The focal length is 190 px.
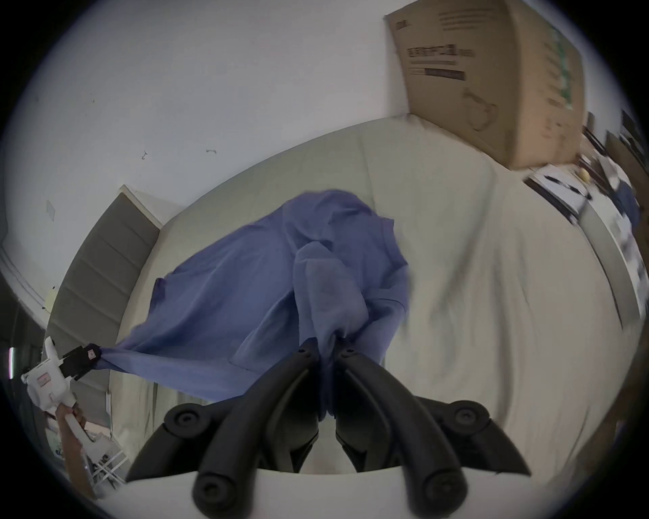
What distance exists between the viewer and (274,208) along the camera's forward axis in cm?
46.2

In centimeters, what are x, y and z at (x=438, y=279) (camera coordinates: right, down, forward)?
(15.2, 2.7, 22.6)

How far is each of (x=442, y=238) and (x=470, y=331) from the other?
14.5 centimetres

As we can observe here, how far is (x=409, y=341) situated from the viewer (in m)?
0.198

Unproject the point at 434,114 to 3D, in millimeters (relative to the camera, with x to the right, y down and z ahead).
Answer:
(410, -544, 503)

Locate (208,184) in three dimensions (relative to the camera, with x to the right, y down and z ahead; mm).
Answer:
(-591, -383, 817)

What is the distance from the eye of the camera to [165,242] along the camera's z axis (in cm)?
68.9

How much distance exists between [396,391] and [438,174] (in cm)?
43.6

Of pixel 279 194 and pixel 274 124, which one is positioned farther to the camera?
pixel 274 124

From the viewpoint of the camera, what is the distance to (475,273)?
210mm

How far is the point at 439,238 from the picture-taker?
10.29 inches

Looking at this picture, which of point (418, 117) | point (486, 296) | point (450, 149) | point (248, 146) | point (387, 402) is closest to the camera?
point (387, 402)

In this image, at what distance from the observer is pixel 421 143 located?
450 mm

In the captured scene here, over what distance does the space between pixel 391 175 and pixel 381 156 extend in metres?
0.109

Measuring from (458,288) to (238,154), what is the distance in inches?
36.83

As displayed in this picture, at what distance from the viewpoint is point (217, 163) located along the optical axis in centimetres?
74.8

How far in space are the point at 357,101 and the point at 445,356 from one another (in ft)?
2.986

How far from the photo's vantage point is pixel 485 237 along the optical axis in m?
0.231

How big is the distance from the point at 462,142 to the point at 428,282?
1.640ft

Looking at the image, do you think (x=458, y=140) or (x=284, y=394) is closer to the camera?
(x=284, y=394)

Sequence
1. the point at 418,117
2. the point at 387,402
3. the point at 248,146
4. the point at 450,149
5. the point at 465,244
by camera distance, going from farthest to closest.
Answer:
the point at 248,146
the point at 418,117
the point at 450,149
the point at 465,244
the point at 387,402

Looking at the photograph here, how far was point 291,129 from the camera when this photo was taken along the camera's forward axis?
70.1 cm

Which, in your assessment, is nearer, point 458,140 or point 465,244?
point 465,244
